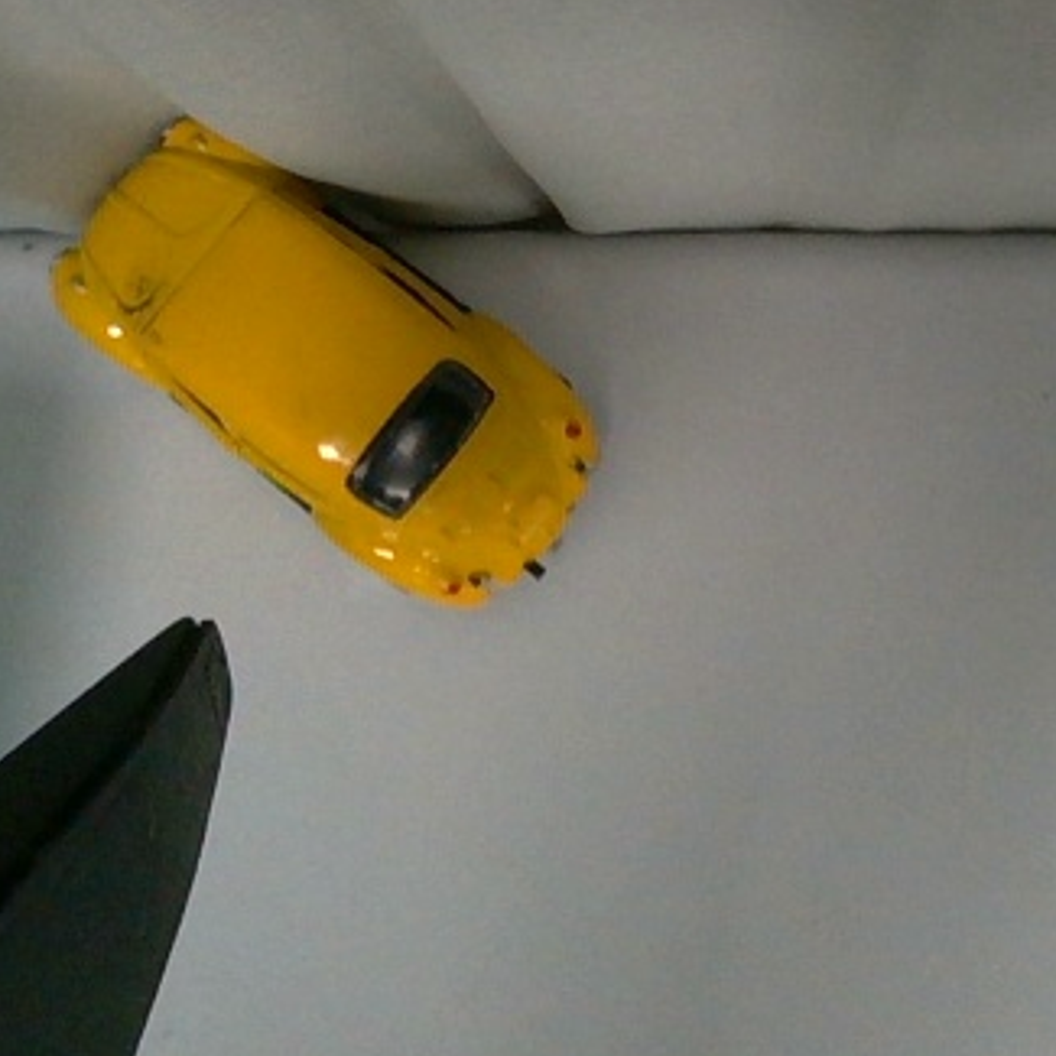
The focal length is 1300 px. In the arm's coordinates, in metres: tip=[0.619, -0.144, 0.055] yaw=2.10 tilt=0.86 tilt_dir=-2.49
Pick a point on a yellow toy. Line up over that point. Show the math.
Yellow toy: at (394, 411)
Spot straight below the gripper: (747, 726)
Gap right in the image: about -0.054 m
Gap up in the image: about 0.046 m
Image right, in the arm's axes = (cos(yaw), sin(yaw)) = (cos(2.10), sin(2.10)) = (-0.505, 0.863)
Image up, in the arm's axes = (-sin(yaw), cos(yaw)) = (-0.863, -0.505)
Move = gap right * image right + gap up * image up = -0.054 * (-0.505, 0.863) + 0.046 * (-0.863, -0.505) = (-0.012, -0.070) m
New position = tip + move = (0.619, -0.144) + (-0.012, -0.070) = (0.607, -0.214) m
Length of the move = sqrt((-0.012)^2 + (-0.070)^2) = 0.071 m
Lined up already (within 0.02 m)? 0.071 >= 0.02, so no
